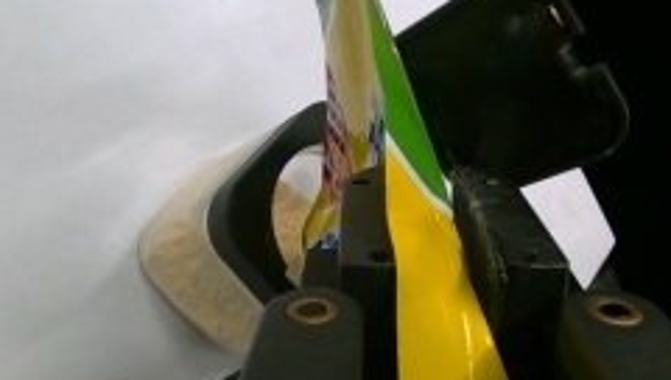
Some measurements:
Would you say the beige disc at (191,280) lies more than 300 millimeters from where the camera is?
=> Nope.
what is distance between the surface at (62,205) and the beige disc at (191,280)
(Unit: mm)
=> 58 millimeters.
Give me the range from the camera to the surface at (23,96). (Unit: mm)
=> 239 millimeters.
